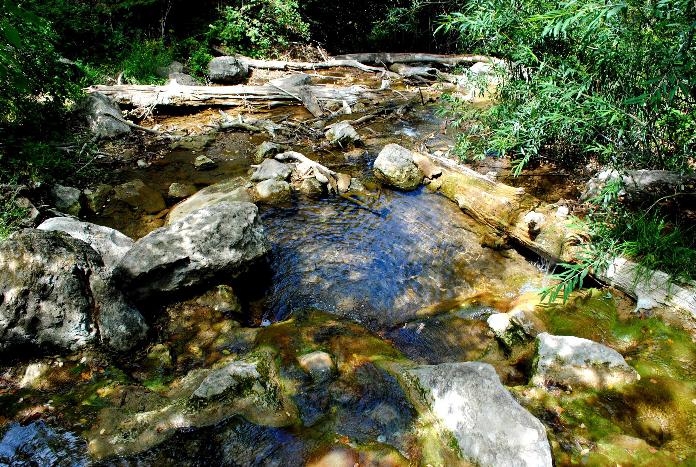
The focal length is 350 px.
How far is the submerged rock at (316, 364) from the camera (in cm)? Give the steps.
Edge pixels: (299, 363), (334, 364)
Real span ≈ 28.5 cm
Apparent span = √((334 - 299)² + (364 - 363)²) = 35 px
Depth = focal length × real span / apparent span = 350 × 28.5 / 35 = 285.0 cm
